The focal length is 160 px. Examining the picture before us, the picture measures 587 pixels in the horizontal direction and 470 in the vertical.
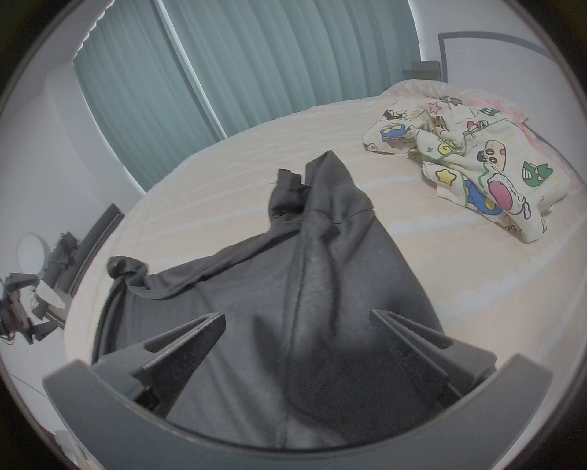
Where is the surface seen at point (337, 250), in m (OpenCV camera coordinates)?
(0.035, 0.012, 0.124)

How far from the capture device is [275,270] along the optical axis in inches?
5.25

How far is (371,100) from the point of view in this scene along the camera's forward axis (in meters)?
0.585

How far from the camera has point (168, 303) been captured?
14.5 cm

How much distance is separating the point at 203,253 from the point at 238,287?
92 mm

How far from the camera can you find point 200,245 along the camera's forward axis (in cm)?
20.5

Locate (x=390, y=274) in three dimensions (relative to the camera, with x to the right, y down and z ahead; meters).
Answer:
(0.071, 0.028, 0.102)

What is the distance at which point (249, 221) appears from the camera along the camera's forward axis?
20.3 cm

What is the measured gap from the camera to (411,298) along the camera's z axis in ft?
0.276

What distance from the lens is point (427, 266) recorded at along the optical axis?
0.327 feet

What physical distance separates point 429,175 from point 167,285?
1.121 ft

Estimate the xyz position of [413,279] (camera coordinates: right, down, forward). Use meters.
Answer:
(0.085, 0.031, 0.093)

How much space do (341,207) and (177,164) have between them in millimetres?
2043

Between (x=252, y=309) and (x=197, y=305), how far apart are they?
6.5 centimetres

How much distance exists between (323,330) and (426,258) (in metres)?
0.099

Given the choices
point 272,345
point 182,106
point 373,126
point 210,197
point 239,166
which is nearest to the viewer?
point 272,345

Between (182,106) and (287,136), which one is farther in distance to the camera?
(182,106)

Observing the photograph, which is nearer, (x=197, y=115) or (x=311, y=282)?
(x=311, y=282)

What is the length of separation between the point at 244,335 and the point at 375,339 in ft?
0.302

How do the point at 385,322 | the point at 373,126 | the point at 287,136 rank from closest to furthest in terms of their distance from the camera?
the point at 385,322 < the point at 373,126 < the point at 287,136

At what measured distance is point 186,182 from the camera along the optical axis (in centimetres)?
48.9

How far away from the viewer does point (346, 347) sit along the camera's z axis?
8.2 centimetres

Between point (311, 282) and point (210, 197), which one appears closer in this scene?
point (311, 282)
